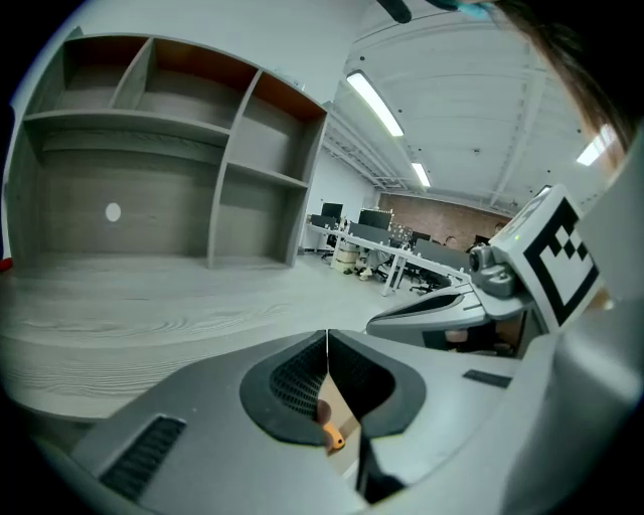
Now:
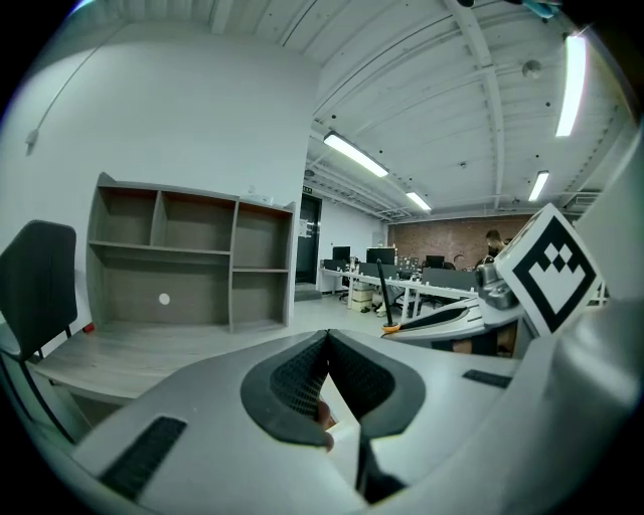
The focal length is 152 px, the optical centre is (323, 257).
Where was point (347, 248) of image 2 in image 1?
[339, 206]
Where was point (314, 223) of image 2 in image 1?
hidden
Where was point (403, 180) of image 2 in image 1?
[411, 148]
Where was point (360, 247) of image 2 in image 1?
[353, 208]
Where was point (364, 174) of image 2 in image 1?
[376, 129]
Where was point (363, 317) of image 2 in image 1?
[345, 278]
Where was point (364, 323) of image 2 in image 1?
[346, 284]
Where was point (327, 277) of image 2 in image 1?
[312, 233]
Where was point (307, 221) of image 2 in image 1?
hidden
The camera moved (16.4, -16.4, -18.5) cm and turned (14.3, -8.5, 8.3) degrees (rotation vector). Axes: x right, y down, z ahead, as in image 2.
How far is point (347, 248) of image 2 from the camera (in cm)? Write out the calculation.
Match in image 1: (339, 206)
Lens distortion: small
Without the rotation = (339, 206) rotated by (-14.3, 8.5, -8.3) degrees = (356, 242)
Disparity in x = 356 - 347 = 9 px, too small to triangulate
Depth by eye: about 334.8 cm
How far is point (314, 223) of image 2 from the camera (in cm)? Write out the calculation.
Match in image 1: hidden, so can't triangulate
Depth by eye: about 397.7 cm
